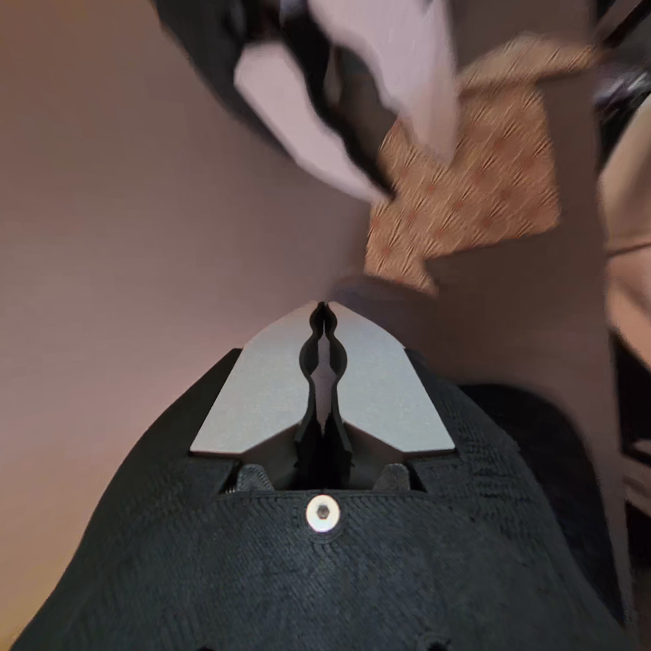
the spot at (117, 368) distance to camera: 0.172m
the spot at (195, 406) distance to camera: 0.074m
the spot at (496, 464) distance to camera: 0.061m
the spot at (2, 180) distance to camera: 0.175m
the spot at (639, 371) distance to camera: 0.223m
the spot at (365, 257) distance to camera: 0.162m
